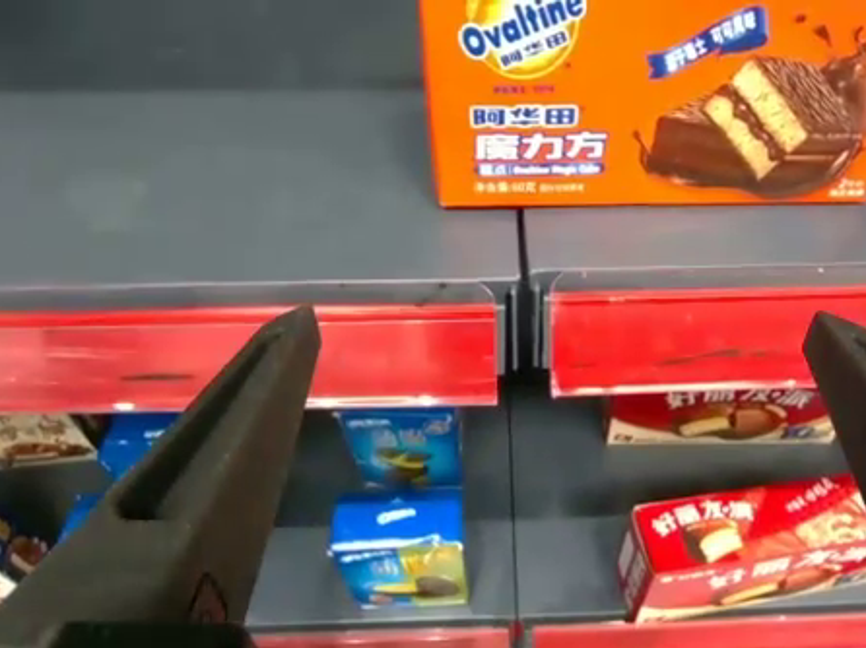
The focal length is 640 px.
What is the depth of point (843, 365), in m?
0.110
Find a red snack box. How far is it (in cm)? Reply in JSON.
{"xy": [725, 550], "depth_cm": 46.8}
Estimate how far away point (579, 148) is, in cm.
23.7
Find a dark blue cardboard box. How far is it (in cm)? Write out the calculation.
Location: (397, 530)
Edge pixels: (331, 552), (462, 545)
Size in pixels = √((462 − 331)² + (552 − 545)²) = 131 px
Real size ≈ 9.5 cm
Distance from the camera = focal length × real size / size in pixels = 640 × 9.5 / 131 = 46.4 cm
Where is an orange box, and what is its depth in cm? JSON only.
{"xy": [612, 99], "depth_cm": 22.3}
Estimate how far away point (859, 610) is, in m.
0.530
